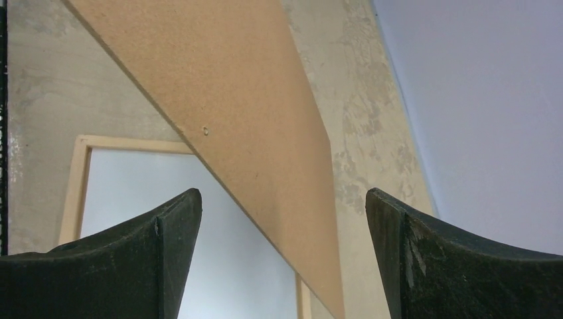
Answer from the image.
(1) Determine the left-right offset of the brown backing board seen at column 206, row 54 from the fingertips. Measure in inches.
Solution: 1.5 inches left
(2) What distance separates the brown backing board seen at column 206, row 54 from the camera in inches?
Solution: 5.6 inches
